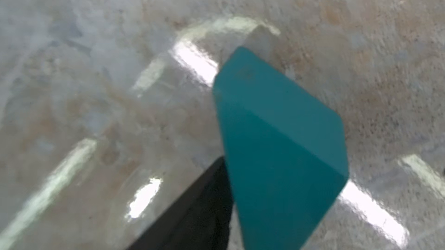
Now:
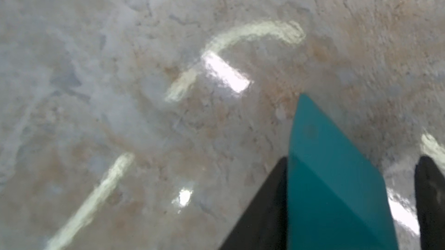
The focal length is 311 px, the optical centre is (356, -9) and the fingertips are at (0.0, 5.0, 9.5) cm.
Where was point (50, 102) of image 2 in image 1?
[47, 52]
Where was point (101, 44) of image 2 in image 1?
out of view
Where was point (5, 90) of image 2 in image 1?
out of view
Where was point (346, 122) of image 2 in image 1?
[354, 86]
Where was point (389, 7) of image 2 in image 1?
out of view
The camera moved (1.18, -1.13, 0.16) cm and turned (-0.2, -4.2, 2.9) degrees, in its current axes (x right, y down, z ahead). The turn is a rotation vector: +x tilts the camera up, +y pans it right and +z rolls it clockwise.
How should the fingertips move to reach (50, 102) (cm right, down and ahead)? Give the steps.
Match in image 1: (47, 52)
Lens distortion: small
With the camera's turn undone = (47, 52) rotated by (0.2, 4.2, -2.9) degrees = (93, 61)
Disparity in x = 93 − 50 = 43 px
Pixels from centre = 93 − 356 = -263 px
Depth = (focal length × move right − pixels from centre × move ahead) ÷ disparity = (311 × 1.18 − (-263) × 0.16) ÷ 43 = (366.98 − (-42.08)) ÷ 43 = 409.06 ÷ 43 = 9.5 cm
Right of the camera ≈ -9.4 cm
Down from the camera ≈ 3.2 cm
From the fingertips = (right, down, depth) − fingertips = (-9.4, 3.2, 9.5) − (0.0, 5.0, 9.5) = (-9.4, -1.8, 0.0) cm
Would the fingertips close on that exact spot? no
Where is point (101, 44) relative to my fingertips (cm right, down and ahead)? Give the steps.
Match in image 1: out of view, so can't triangulate
Depth by eye ≈ 9.7 cm
Right of the camera = (x − centre x) × depth ÷ focal length = (101 − 356) × 9.7 ÷ 311 = -8.0 cm
Down from the camera = (y − centre y) × depth ÷ focal length = (44 − (-9)) × 9.7 ÷ 311 = 1.7 cm
From the fingertips = (right, down, depth) − fingertips = (-8.0, 1.7, 9.7) − (0.0, 5.0, 9.5) = (-8.0, -3.3, 0.2) cm
Would the fingertips close on that exact spot? no
